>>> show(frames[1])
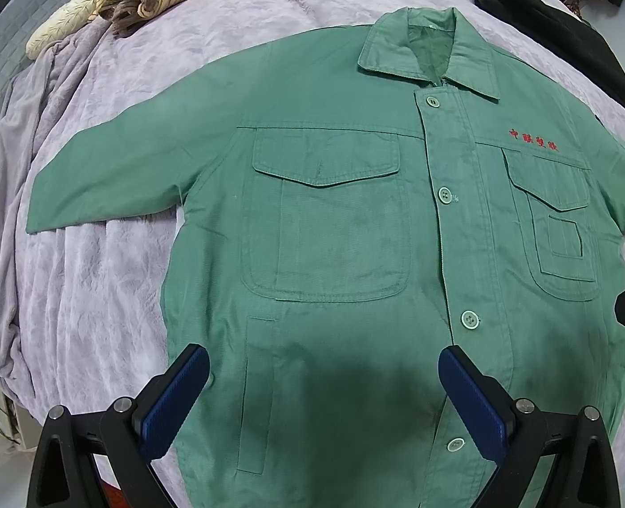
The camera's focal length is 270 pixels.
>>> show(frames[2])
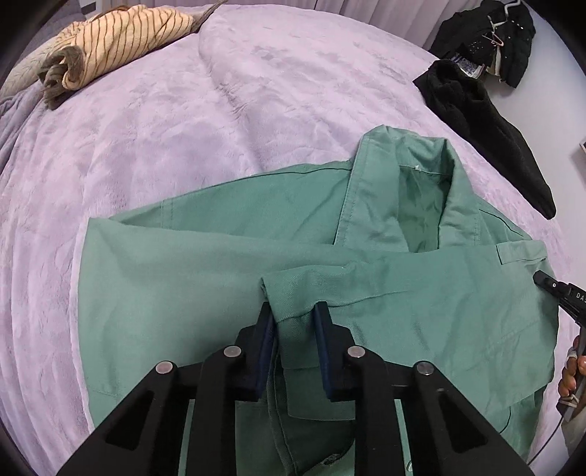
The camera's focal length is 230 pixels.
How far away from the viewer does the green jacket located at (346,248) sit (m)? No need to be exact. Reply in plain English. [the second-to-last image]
In camera coordinates, the green jacket located at (346,248) has a depth of 0.23m.
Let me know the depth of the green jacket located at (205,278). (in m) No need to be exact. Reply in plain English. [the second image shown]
Measured from the camera, the green jacket located at (205,278) is 0.13m away.
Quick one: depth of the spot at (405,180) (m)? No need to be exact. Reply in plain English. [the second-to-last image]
The spot at (405,180) has a depth from the camera of 0.24m.
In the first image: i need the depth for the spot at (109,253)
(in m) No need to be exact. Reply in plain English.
The spot at (109,253) appears at a camera distance of 0.28m.
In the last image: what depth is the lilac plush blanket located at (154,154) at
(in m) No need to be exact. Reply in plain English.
In camera coordinates, the lilac plush blanket located at (154,154) has a depth of 0.18m.
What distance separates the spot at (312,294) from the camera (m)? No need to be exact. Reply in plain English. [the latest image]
The camera sees the spot at (312,294) at a depth of 0.13m.
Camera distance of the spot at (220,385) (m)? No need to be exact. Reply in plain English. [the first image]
The image puts the spot at (220,385) at a depth of 0.21m.
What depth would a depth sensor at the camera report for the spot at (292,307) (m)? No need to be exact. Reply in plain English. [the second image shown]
The distance from the camera to the spot at (292,307) is 0.12m.
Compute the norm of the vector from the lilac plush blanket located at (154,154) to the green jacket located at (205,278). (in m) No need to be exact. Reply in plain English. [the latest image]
The straight-line distance between the lilac plush blanket located at (154,154) and the green jacket located at (205,278) is 0.15m.
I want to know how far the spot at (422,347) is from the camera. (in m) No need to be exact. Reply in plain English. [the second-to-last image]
The z-distance from the camera to the spot at (422,347) is 0.20m.
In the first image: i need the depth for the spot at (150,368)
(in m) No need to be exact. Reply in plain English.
The z-distance from the camera to the spot at (150,368) is 0.24m.
